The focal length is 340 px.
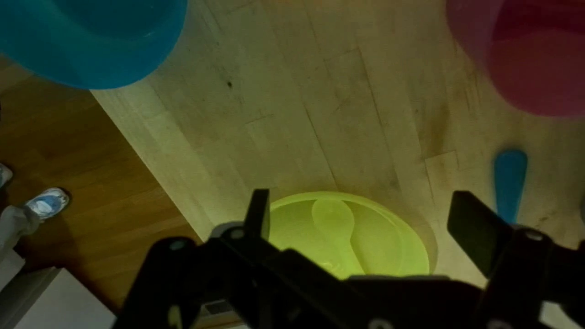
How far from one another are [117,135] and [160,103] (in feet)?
3.921

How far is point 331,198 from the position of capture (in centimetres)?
25.8

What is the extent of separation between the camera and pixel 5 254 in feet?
4.481

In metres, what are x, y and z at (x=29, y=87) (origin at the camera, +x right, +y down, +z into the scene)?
(-0.938, -0.278, 1.187)

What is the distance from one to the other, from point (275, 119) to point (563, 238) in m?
0.272

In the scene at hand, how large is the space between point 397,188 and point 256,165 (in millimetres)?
115

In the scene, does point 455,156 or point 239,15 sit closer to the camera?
point 239,15

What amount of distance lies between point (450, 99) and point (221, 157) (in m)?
0.171

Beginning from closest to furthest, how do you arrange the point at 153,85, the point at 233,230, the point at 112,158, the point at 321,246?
the point at 233,230, the point at 153,85, the point at 321,246, the point at 112,158

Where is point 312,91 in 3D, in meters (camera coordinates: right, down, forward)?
(0.012, -0.051, 0.229)

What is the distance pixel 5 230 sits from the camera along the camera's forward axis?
136.4cm

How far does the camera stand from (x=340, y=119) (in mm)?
239

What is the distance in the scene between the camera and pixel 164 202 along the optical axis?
4.774 ft

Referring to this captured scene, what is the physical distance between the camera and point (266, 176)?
269mm

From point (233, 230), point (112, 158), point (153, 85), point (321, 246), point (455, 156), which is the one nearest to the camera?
point (233, 230)

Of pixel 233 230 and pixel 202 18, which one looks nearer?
pixel 233 230

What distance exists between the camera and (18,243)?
5.389 feet

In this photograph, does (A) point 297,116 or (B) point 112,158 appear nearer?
(A) point 297,116

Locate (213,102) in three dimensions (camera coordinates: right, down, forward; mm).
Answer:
(-58, -44, 236)

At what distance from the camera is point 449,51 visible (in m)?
0.211

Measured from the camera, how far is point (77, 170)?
1383mm

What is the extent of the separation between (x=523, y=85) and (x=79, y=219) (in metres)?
1.784

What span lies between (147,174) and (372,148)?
1308mm
